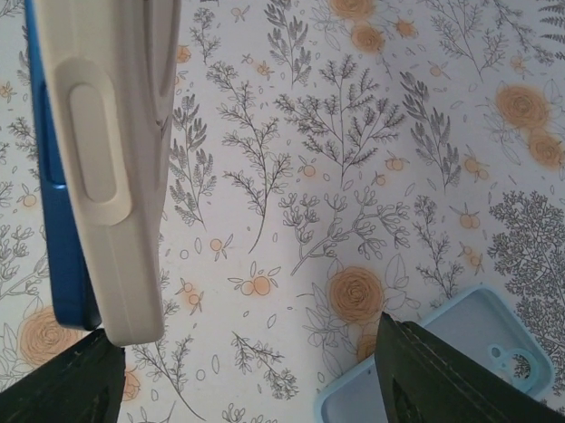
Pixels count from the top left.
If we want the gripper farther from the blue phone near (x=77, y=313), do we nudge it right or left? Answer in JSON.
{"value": "right"}
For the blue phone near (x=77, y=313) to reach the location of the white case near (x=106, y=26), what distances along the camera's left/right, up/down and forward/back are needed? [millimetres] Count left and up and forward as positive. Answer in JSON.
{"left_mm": -19, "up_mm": 49, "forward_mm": -33}
